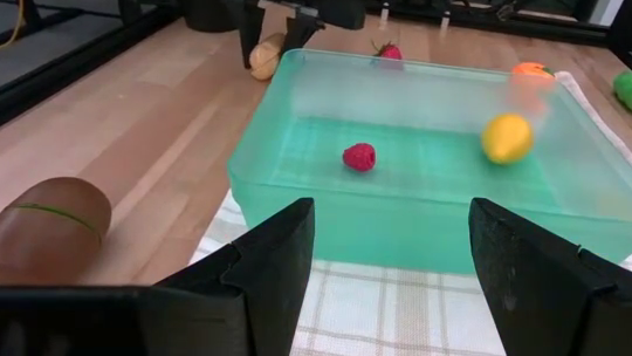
Input: Sweeping your eyes across this photo in one direction, from which side, right or left, should you start so that the red strawberry at (359,156) is seen before the round yellow toy lemon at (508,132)?
Output: Left.
Input: Numbering the items starting from the image's left edge, which gets number 1, the round yellow toy lemon or the red strawberry at (359,156)?
Output: The red strawberry.
